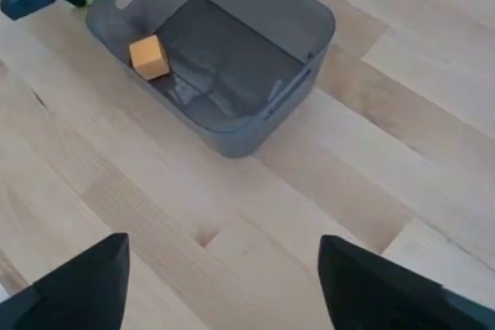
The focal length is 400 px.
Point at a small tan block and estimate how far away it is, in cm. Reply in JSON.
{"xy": [148, 56], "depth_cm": 39.6}
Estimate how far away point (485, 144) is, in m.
0.334
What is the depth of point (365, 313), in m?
0.084
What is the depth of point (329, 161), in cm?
36.2
